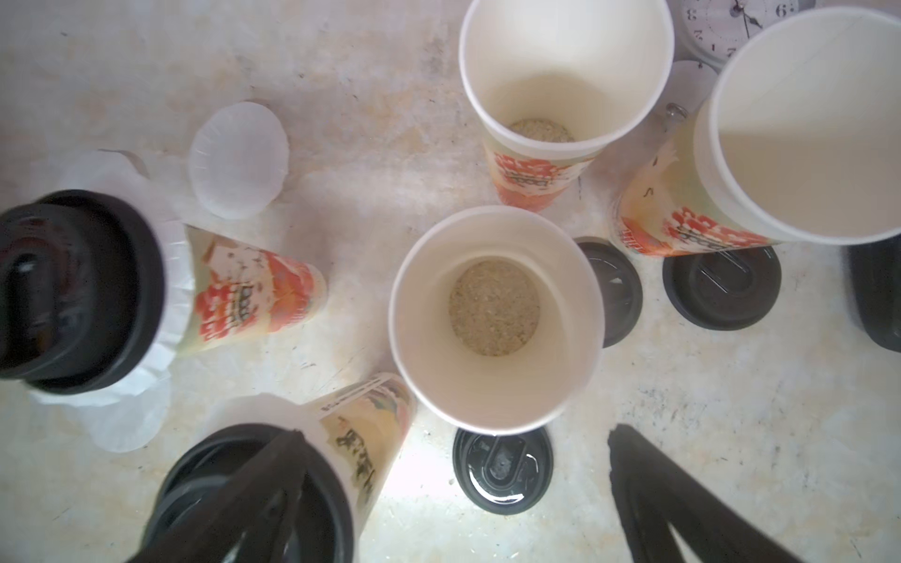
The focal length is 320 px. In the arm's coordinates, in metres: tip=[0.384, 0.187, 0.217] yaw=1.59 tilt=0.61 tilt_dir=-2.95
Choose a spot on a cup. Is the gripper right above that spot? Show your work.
Cup: pixel (568, 61)
Spot straight below the gripper: (465, 421)
Gap right in the image: about 0.053 m
Gap up in the image: about 0.169 m
Image right, in the arm's axes = (cos(yaw), sin(yaw)) = (cos(1.59), sin(1.59)) = (-0.019, 1.000)
Image up, in the arm's axes = (-sin(yaw), cos(yaw)) = (-1.000, -0.019)
Move = gap right * image right + gap up * image up = 0.053 * (-0.019, 1.000) + 0.169 * (-1.000, -0.019) = (-0.170, 0.050) m
Goal = tip + move = (0.384, 0.187) + (-0.170, 0.050) = (0.214, 0.237) m
Distance to move = sqrt((-0.170)^2 + 0.050^2) = 0.177 m
Lined up (within 0.02 m)? 0.177 >= 0.02, so no
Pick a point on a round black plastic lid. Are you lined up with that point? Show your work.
Round black plastic lid: pixel (614, 270)
Spot straight below the gripper: (465, 421)
Gap right in the image: about 0.117 m
Gap up in the image: about 0.081 m
Image right, in the arm's axes = (cos(yaw), sin(yaw)) = (cos(1.59), sin(1.59)) = (-0.019, 1.000)
Image up, in the arm's axes = (-sin(yaw), cos(yaw)) = (-1.000, -0.019)
Move = gap right * image right + gap up * image up = 0.117 * (-0.019, 1.000) + 0.081 * (-1.000, -0.019) = (-0.083, 0.115) m
Goal = tip + move = (0.384, 0.187) + (-0.083, 0.115) = (0.301, 0.302) m
Distance to move = sqrt((-0.083)^2 + 0.115^2) = 0.142 m
Lined up (within 0.02 m)? 0.142 >= 0.02, so no
